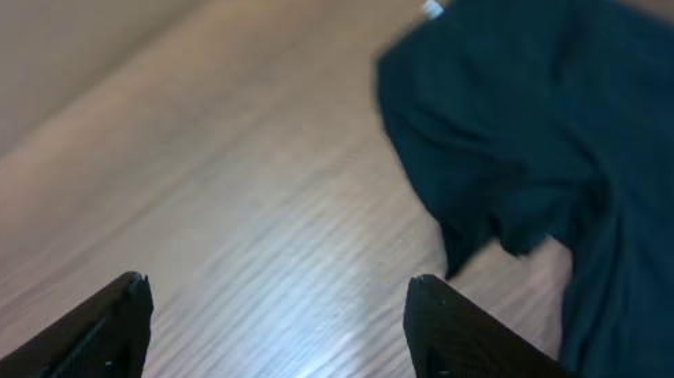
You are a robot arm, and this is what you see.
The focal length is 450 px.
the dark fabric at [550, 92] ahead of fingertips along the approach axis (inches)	12.4
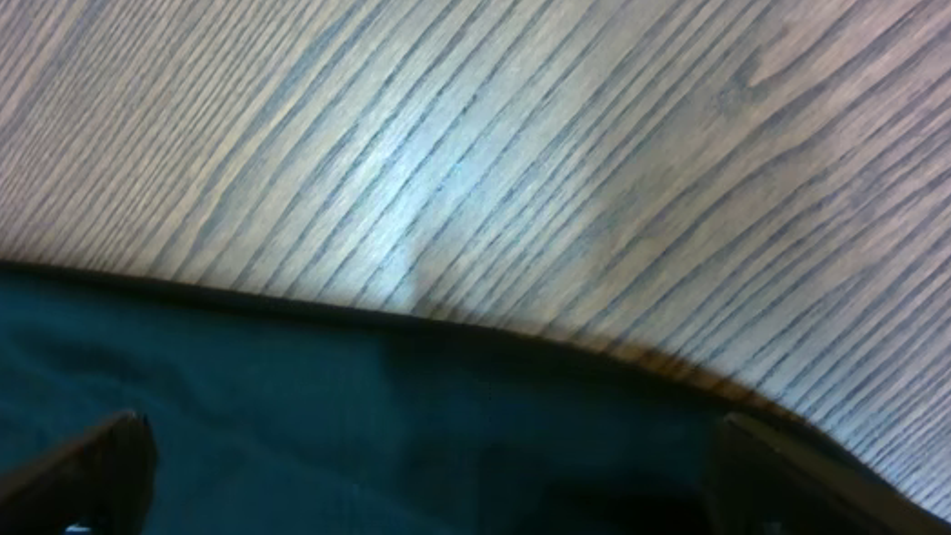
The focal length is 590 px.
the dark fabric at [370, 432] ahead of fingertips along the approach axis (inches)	3.8
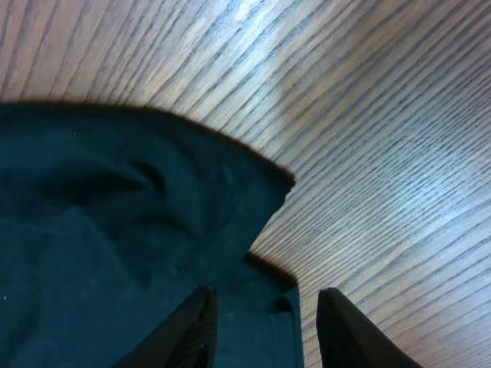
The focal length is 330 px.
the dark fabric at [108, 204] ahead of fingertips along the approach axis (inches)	4.3
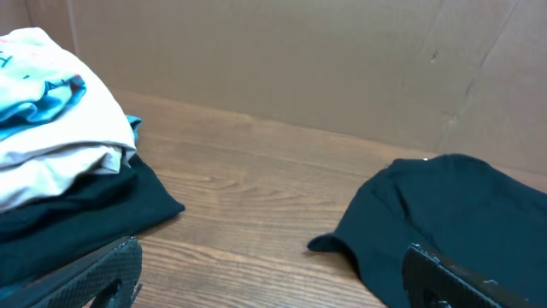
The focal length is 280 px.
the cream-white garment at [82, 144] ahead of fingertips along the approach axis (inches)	6.2
